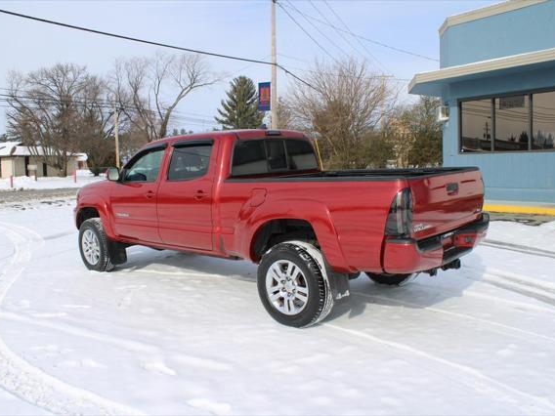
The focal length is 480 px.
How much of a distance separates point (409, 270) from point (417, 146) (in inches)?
898

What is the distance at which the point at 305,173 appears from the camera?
5981 mm

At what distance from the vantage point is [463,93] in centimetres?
1349

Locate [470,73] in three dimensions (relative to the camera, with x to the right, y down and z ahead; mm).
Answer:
(4962, -3456, 12445)

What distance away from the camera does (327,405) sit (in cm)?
309

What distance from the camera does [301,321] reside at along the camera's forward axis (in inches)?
170

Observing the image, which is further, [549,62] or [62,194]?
[62,194]

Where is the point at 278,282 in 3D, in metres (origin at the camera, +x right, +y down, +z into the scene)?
(0.01, 0.70, 4.49)

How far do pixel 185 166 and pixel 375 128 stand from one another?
2275 cm

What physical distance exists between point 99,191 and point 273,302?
3527 mm

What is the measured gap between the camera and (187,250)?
219 inches

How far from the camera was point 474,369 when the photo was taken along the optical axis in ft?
11.8

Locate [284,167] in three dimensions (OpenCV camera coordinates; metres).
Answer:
(0.09, -0.48, 5.74)

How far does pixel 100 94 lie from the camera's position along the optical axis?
200ft

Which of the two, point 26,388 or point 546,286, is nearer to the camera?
point 26,388

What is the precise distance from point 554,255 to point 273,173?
188 inches

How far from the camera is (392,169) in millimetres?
6002

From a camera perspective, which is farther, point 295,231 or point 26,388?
point 295,231

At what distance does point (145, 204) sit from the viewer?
19.5 ft

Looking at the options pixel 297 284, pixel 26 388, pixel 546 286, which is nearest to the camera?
pixel 26 388

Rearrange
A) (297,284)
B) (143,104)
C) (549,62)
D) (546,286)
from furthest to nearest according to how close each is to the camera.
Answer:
(143,104), (549,62), (546,286), (297,284)

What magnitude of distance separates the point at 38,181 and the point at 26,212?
27.0 metres

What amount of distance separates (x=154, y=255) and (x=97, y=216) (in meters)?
1.15
